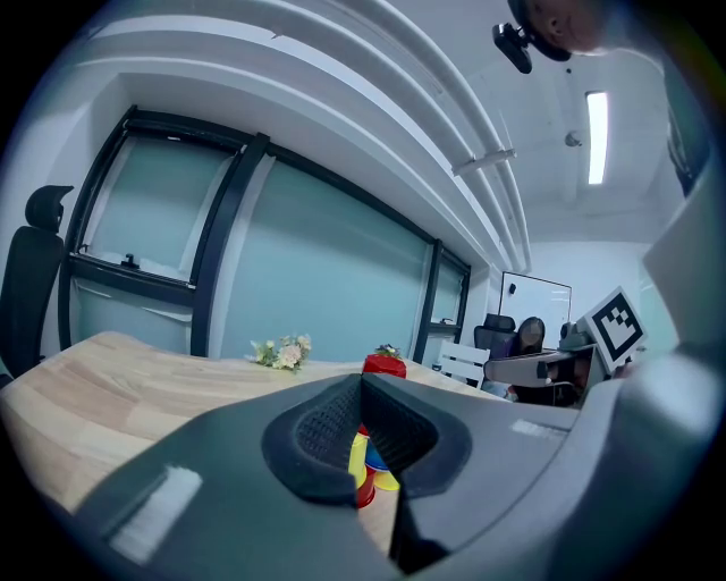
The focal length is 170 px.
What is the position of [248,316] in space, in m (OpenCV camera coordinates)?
(-0.608, 0.150, 0.809)

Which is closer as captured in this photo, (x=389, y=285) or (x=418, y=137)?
(x=418, y=137)

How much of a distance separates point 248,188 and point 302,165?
0.341 metres

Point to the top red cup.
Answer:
(383, 367)

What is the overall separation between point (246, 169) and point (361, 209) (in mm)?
775

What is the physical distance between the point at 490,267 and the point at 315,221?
2271 millimetres

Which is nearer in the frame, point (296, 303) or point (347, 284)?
point (296, 303)

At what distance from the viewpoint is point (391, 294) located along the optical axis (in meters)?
1.401

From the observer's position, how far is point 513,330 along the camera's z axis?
138.9 centimetres

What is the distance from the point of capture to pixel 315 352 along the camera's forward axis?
1.036 metres

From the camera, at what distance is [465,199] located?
121.4 cm

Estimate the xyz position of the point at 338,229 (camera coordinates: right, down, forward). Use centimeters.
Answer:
(-15.9, -38.6, 108.8)

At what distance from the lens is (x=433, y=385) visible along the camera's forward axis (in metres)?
0.623

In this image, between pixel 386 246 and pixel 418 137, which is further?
pixel 386 246

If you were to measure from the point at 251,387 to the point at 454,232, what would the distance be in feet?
5.629

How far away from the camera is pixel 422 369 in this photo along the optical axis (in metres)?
0.805

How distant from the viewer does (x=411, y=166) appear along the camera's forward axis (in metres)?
0.996

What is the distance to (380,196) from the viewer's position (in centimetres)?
115.9
